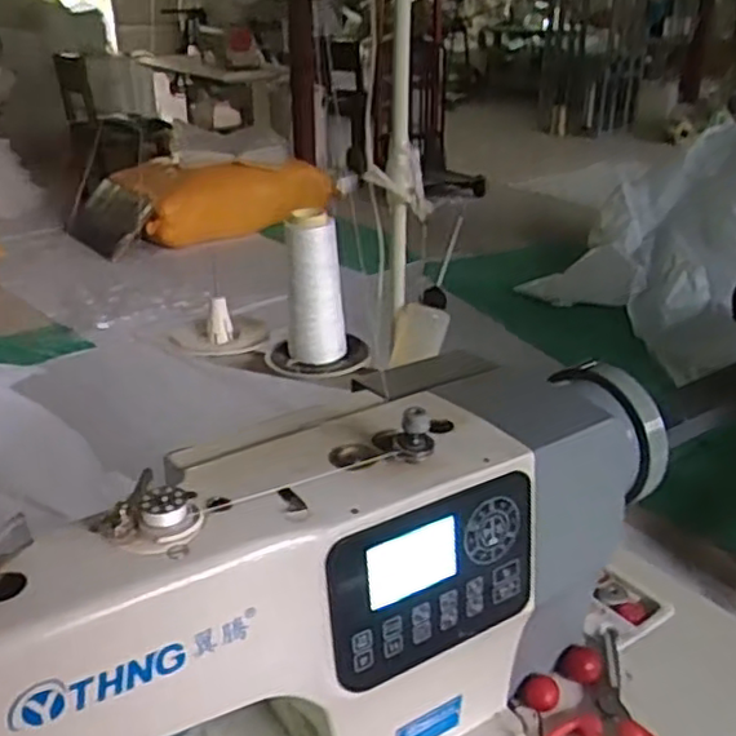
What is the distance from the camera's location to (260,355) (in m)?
0.963

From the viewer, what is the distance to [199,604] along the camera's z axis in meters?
0.395

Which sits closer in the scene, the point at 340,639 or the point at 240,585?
the point at 240,585

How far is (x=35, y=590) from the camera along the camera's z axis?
1.230 ft

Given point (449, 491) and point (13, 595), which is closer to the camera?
point (13, 595)

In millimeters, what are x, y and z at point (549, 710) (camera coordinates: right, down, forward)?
(136, 258, 593)

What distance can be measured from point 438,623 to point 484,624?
4.6 cm

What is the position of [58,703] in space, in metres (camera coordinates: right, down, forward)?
(-0.145, 0.157, 0.366)

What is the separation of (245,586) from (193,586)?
0.030 metres

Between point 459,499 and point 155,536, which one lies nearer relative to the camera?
point 155,536

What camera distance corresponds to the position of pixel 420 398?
569mm

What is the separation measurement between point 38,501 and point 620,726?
2.616 ft

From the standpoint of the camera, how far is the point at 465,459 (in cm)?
48.9

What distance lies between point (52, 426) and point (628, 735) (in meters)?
0.988

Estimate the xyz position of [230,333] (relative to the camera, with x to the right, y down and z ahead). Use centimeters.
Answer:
(-16.9, -4.2, 97.4)

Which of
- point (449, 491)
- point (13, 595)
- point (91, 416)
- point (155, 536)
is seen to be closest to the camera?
point (13, 595)

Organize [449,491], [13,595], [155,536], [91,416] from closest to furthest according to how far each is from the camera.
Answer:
[13,595]
[155,536]
[449,491]
[91,416]

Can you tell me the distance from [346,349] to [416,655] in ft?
1.606

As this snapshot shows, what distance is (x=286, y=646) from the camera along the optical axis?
43.6 cm

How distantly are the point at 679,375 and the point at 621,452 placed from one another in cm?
220.3

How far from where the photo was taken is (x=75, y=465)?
1.197 m

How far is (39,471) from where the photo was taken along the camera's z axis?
109.7 centimetres

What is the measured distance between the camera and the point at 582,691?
1.991 ft
